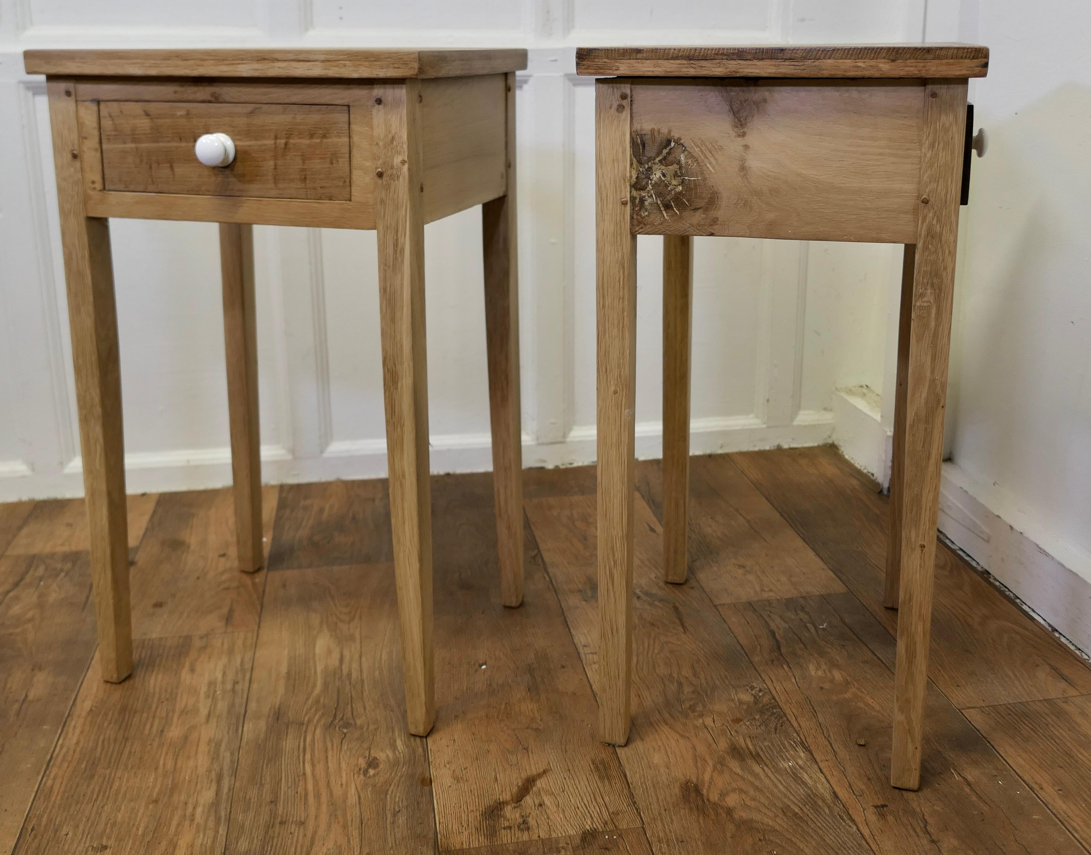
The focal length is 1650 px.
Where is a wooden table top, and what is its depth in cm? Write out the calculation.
Location: (272, 61)
Endpoints: (23, 61), (525, 61)
Apparent size = 525 − 23 = 502 px
True size ≈ 49.8 cm
Depth = focal length × true size / apparent size = 1650 × 49.8 / 502 = 163.7 cm
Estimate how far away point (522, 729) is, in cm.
178.6
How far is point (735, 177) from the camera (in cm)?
156.7
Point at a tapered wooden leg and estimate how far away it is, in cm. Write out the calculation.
Location: (923, 413)
Endpoints: (901, 784), (945, 81)
Apparent size = √((945 − 901)² + (784 − 81)²) = 704 px
True size ≈ 67.3 cm
Depth = focal length × true size / apparent size = 1650 × 67.3 / 704 = 157.7 cm
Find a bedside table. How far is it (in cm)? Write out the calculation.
Location: (772, 187)
Endpoints: (784, 50), (892, 781)
Apparent size = √((892 − 784)² + (781 − 50)²) = 739 px
True size ≈ 70.0 cm
Depth = focal length × true size / apparent size = 1650 × 70.0 / 739 = 156.3 cm
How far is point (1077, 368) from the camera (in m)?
1.956
